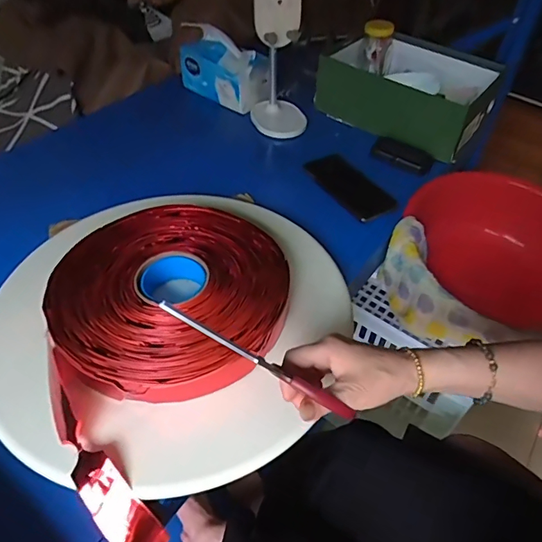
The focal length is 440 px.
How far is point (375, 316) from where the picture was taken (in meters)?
0.690

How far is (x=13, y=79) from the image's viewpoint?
4.291 feet

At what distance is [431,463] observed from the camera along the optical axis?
53.5 cm

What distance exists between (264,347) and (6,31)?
1.279 metres

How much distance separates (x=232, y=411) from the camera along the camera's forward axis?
432 millimetres

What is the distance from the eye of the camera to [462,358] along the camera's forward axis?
0.372m

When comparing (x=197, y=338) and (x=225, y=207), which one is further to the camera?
(x=225, y=207)

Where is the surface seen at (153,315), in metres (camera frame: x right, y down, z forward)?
(-0.121, 0.048, 0.464)

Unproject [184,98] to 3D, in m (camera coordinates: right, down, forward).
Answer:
(-0.169, -0.342, 0.894)

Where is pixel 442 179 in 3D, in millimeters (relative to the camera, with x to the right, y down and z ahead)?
(296, -156, 734)

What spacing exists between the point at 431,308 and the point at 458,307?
3.5 centimetres

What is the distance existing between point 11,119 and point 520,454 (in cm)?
152.1

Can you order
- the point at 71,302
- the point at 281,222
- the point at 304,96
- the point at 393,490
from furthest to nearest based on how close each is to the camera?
1. the point at 304,96
2. the point at 281,222
3. the point at 393,490
4. the point at 71,302

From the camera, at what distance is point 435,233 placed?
0.817 metres

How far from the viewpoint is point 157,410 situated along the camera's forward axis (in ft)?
1.420

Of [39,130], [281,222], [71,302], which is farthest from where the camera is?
[39,130]

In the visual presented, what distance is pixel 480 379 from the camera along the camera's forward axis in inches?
14.42

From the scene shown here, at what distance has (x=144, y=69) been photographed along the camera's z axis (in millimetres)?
1108

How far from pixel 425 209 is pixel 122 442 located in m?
0.625

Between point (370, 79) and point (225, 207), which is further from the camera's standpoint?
point (370, 79)

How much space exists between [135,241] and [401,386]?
1.164 feet

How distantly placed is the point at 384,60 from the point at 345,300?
25.40 inches
